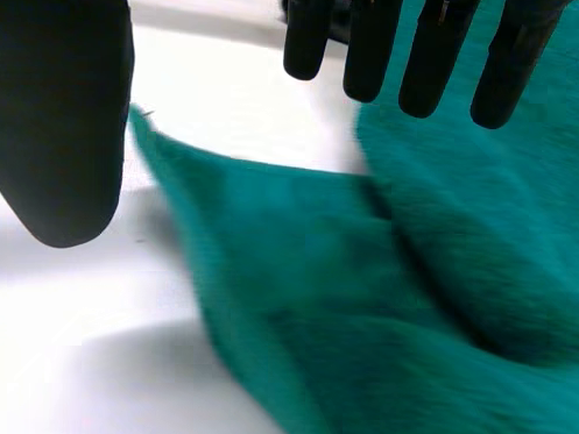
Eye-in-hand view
pixel [61, 392] range from camera: 0.18 m.
camera-to-pixel [55, 264] distance: 0.22 m.
camera-to-pixel [27, 292] distance: 0.21 m.
depth at pixel [0, 304]: 0.20 m.
pixel [39, 275] observed depth: 0.22 m.
distance camera to pixel [344, 130]: 0.37 m.
pixel [27, 292]–pixel [39, 275] distance: 0.01 m.
